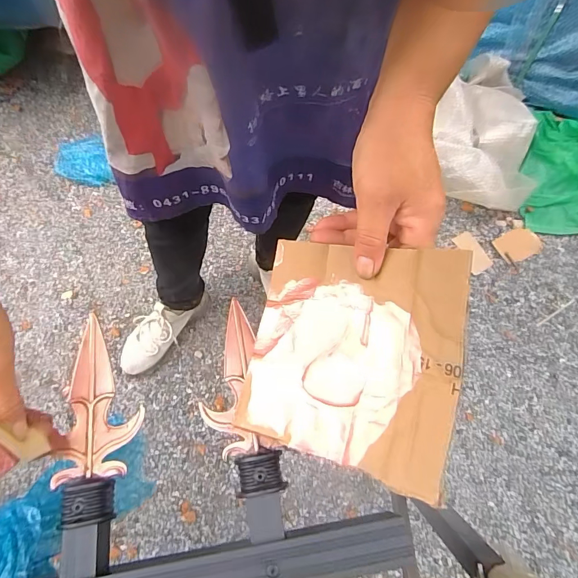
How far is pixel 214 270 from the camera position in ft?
3.49

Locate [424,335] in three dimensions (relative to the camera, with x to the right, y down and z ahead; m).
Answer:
(0.091, 0.031, 0.264)

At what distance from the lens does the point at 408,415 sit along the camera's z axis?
0.847 feet

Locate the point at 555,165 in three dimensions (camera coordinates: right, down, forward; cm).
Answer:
(81.0, -37.7, 117.9)

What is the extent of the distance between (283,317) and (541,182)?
122.1 centimetres

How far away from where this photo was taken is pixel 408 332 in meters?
0.27

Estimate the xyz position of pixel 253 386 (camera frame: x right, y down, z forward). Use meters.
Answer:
(-0.029, 0.078, 0.310)

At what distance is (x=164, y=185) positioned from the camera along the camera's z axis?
53.4cm

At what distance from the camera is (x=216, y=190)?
0.56 meters

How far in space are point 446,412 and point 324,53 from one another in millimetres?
328

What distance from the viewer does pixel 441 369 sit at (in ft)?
0.83

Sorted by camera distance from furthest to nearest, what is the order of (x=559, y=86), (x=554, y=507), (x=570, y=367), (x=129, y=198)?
(x=559, y=86) → (x=570, y=367) → (x=554, y=507) → (x=129, y=198)

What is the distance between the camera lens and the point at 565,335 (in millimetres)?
1052

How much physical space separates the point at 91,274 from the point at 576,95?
5.010 feet

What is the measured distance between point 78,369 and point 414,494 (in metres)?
0.29

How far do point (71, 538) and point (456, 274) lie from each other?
33.3cm

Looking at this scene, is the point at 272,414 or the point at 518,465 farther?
the point at 518,465

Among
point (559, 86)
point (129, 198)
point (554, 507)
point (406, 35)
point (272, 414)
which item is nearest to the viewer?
point (406, 35)

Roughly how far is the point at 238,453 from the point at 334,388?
0.11m

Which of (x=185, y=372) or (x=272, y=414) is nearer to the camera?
(x=272, y=414)

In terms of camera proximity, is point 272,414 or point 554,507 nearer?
point 272,414

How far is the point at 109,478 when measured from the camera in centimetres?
31.2

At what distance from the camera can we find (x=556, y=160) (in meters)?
1.18
